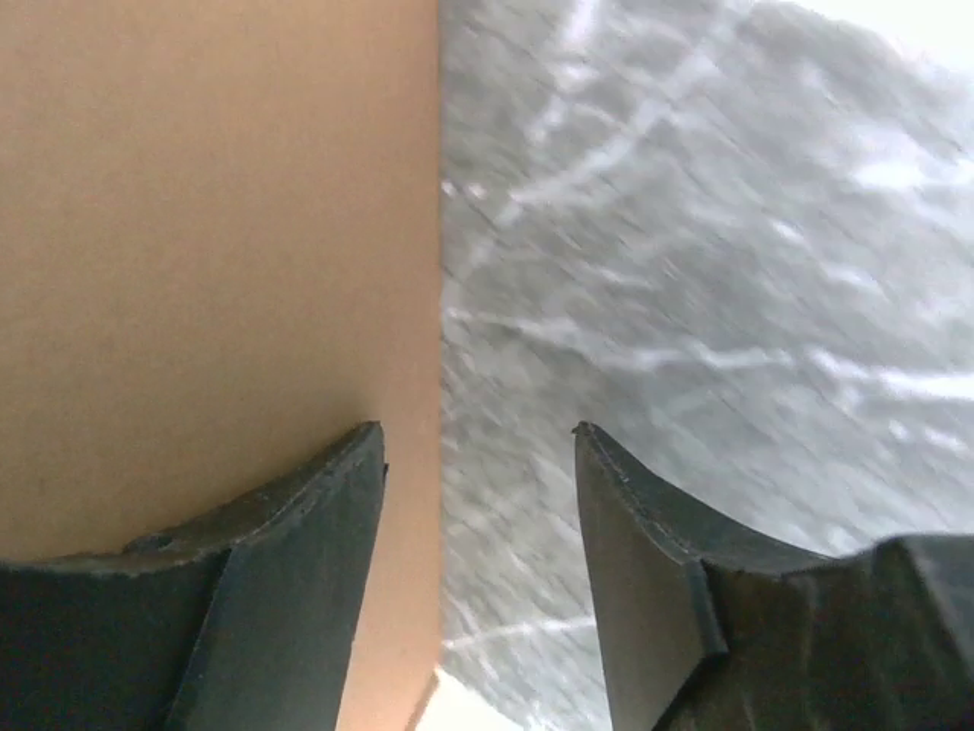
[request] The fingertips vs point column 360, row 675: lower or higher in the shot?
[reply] higher
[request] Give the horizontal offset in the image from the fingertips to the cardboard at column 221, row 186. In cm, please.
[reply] 3.8 cm left
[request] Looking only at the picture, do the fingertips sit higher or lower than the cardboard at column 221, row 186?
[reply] lower
